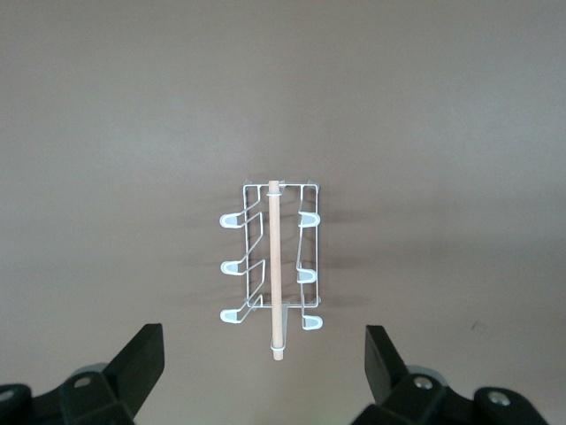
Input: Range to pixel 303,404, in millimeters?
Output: ~679 millimeters
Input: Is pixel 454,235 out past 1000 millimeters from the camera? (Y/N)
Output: N
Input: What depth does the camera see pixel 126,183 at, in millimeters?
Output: ~633 millimeters
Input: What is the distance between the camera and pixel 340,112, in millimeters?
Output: ~599 millimeters
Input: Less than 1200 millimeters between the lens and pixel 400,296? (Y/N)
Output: Y
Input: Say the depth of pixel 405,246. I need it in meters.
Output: ~0.627 meters
